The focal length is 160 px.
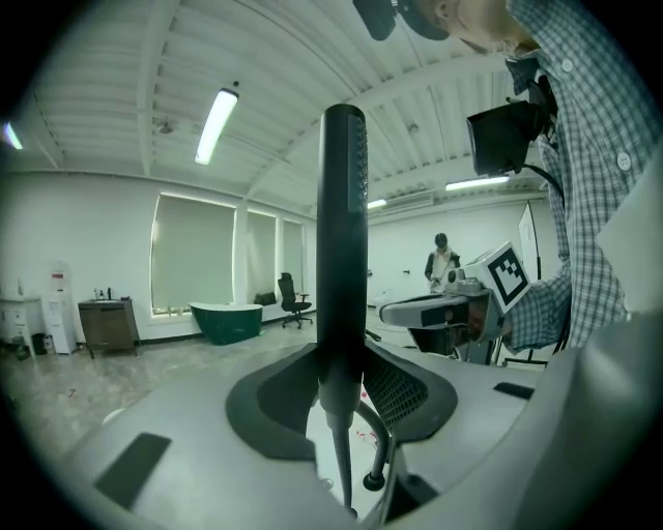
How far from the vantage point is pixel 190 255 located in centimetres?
238.7

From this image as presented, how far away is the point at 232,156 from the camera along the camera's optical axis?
78.65 inches

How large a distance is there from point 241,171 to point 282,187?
3.124 feet

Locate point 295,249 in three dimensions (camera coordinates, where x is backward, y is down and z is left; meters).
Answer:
(-4.345, -0.352, 1.116)

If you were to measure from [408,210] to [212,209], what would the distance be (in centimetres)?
458.9

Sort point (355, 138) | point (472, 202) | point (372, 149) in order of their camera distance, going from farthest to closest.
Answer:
point (472, 202)
point (372, 149)
point (355, 138)

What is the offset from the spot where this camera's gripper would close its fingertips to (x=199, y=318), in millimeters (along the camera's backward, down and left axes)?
(-1830, 833, 2152)

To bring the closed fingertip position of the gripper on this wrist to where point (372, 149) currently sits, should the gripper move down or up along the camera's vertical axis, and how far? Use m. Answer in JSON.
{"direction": "up", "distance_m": 1.850}

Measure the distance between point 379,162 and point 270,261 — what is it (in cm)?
326.1

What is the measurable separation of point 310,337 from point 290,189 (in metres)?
3.169

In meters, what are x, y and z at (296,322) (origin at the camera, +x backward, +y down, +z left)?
(-3.590, 1.456, 0.928)

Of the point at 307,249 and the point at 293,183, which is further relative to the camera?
the point at 307,249

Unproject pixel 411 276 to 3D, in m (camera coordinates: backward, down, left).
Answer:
(-4.148, 0.410, -2.154)

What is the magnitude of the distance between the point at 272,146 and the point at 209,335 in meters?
3.204

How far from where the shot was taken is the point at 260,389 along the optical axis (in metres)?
0.070

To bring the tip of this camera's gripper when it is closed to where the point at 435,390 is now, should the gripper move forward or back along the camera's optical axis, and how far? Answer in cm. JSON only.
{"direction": "back", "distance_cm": 4.6}

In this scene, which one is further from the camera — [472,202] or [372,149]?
[472,202]

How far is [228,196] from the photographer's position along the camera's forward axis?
2958 millimetres

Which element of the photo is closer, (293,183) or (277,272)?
(293,183)

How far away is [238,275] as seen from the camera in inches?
122.46

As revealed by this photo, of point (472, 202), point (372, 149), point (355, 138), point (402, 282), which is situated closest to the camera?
point (355, 138)

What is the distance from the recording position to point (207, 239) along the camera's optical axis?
267.2 cm

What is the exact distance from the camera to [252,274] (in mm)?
3364

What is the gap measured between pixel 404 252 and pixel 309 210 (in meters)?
2.970

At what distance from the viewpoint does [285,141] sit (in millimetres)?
1905

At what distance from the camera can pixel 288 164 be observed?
6.989ft

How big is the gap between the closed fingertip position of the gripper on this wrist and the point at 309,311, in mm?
4556
